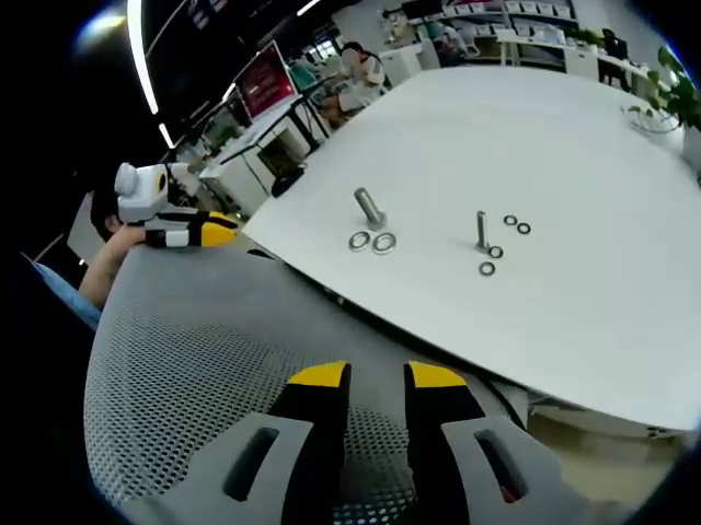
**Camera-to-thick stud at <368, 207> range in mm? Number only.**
326

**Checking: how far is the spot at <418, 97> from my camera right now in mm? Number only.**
640

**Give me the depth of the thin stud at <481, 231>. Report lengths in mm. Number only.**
231

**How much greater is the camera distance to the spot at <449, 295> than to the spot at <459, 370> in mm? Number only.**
42

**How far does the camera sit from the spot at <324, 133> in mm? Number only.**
2113

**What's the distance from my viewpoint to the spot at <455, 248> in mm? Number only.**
277

